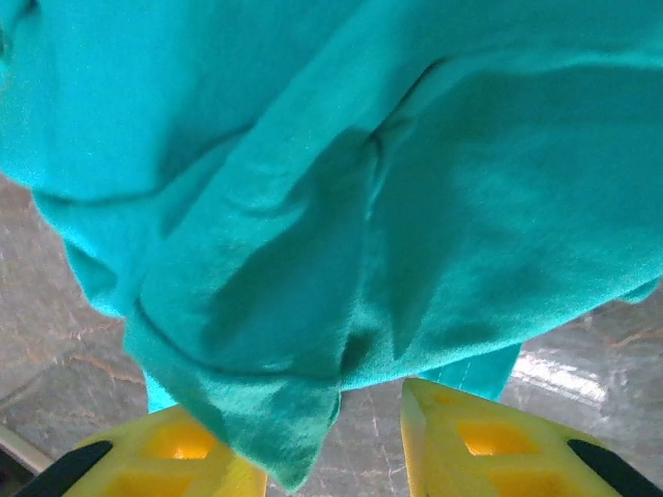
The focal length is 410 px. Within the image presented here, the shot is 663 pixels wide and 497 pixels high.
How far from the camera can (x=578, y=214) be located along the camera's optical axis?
0.087 meters

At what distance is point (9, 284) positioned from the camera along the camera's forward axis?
0.253 m

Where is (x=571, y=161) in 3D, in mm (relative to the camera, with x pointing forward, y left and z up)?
(87, -51, 18)

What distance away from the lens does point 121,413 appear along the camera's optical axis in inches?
9.14

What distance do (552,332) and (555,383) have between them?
1.6 centimetres

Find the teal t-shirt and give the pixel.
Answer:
[342,186]

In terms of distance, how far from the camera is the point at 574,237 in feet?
0.287

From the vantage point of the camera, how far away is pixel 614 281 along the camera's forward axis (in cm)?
8.7

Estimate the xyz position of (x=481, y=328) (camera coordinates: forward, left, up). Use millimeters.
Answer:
(92, -33, -19)

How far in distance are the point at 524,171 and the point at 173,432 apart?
0.285 feet

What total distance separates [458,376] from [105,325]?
7.36 inches

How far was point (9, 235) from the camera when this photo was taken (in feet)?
0.776

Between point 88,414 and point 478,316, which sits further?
point 88,414

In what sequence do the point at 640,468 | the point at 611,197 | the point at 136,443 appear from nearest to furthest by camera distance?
the point at 136,443
the point at 611,197
the point at 640,468

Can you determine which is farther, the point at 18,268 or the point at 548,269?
the point at 18,268

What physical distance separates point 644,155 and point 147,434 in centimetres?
10.9

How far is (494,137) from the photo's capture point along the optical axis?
0.088 meters

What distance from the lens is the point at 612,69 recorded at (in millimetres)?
83
